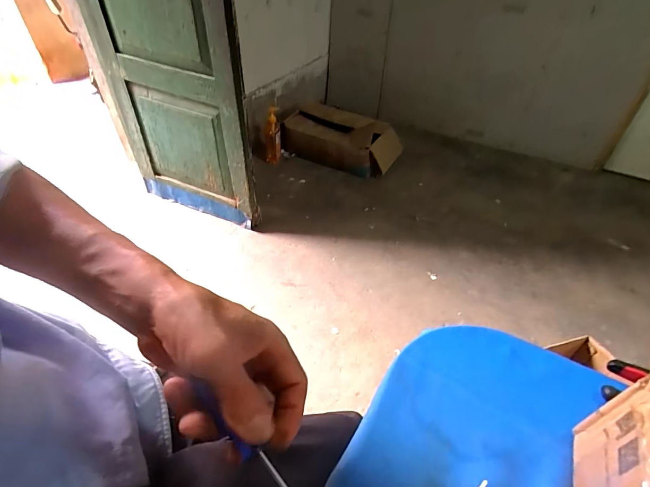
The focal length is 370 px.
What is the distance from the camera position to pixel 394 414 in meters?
0.324

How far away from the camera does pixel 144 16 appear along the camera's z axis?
108.9 centimetres

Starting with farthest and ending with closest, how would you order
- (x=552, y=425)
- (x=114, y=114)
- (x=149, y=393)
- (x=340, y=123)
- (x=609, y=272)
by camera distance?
(x=340, y=123)
(x=114, y=114)
(x=609, y=272)
(x=149, y=393)
(x=552, y=425)

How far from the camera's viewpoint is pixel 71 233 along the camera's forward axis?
11.16 inches

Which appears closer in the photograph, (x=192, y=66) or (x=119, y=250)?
(x=119, y=250)

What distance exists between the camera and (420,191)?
1671 millimetres

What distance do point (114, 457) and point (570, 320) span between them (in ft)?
4.258

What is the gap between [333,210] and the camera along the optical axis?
1574mm

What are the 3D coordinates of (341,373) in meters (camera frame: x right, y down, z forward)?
(0.045, 0.363, 1.023)

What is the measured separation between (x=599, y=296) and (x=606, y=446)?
4.008 feet

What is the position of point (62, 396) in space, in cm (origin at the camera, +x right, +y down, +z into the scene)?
(-22.4, 13.1, 31.4)

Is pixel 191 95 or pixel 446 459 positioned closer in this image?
pixel 446 459

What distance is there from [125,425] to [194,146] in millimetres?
1124

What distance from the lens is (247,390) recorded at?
0.239 metres

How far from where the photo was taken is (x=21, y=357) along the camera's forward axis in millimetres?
321

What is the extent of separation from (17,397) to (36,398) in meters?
0.013

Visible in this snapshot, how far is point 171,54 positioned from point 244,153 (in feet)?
1.162

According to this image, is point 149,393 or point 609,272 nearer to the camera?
point 149,393

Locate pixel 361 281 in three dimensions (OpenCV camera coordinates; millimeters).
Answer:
(128, 133, 1289)

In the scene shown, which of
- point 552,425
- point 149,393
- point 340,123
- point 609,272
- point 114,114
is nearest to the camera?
point 552,425

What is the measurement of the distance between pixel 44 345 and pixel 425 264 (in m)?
1.180

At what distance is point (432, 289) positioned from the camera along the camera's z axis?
1.258 metres

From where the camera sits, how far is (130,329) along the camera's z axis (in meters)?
0.275
